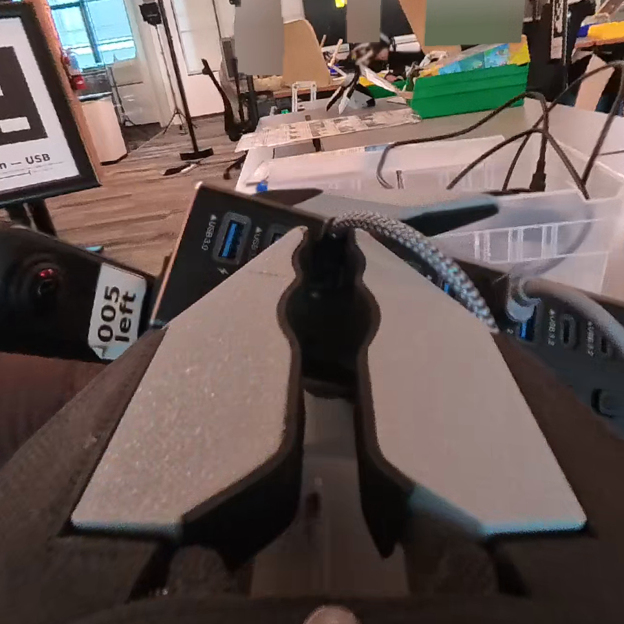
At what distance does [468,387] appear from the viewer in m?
0.08

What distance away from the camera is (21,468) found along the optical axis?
73mm

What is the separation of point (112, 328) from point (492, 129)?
3.362 feet

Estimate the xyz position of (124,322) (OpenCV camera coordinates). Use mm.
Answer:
(-82, 4, 234)

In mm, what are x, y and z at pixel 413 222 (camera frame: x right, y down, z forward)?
(32, -28, 161)

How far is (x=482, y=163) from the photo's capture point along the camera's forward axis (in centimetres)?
53.2

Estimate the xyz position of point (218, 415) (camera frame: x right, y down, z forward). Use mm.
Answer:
(-14, 15, 80)

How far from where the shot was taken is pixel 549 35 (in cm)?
183.5

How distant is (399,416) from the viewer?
0.08m

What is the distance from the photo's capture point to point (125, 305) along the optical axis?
234mm

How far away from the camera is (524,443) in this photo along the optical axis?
7.4 cm

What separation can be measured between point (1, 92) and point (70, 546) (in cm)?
91.1

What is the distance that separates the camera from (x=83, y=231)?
148.76 inches

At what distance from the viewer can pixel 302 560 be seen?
0.25 metres
